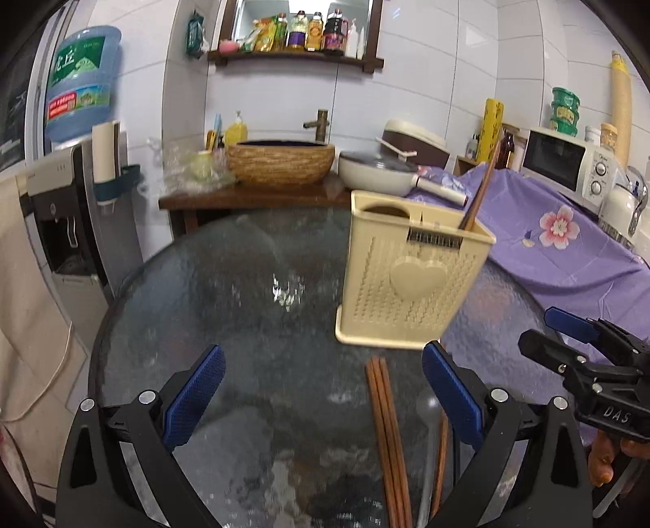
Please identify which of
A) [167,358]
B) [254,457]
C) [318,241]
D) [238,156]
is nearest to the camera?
[254,457]

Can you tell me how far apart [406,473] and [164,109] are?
1.01 m

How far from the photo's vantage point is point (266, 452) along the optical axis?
169 mm

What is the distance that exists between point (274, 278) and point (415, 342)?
0.744 ft

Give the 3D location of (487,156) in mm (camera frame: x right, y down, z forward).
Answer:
(791, -568, 925)

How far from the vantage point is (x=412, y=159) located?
0.85 metres

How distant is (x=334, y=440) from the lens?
0.612 feet

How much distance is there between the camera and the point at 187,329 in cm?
27.2

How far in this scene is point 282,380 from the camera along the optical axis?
0.24m

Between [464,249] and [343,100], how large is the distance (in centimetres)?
105.8

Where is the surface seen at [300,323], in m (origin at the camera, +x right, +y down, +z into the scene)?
(-0.031, 0.063, 0.308)

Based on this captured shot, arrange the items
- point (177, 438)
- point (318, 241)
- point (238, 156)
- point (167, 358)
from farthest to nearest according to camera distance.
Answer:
point (238, 156)
point (318, 241)
point (167, 358)
point (177, 438)

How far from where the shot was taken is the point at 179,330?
0.27 meters

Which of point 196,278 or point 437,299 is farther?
point 196,278

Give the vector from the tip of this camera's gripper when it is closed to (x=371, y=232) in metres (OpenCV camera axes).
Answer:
(0.039, -0.069, 0.074)

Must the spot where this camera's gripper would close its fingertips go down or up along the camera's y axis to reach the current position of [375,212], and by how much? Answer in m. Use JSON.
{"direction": "up", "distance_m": 0.087}

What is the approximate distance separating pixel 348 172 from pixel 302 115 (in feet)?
1.52

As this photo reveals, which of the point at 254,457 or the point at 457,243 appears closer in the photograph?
the point at 254,457

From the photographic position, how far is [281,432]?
0.617 feet

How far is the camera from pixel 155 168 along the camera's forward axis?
2.128 feet

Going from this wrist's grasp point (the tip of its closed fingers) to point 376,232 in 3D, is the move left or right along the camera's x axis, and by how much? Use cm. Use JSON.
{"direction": "right", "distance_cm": 4.4}

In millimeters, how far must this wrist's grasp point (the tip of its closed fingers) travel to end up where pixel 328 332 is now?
173

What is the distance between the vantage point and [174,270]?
368 millimetres

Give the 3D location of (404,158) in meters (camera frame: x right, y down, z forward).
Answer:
(0.283, -0.411, 0.791)

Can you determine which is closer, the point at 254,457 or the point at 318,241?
the point at 254,457

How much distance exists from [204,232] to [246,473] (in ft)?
1.54

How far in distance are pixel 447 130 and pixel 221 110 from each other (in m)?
1.12
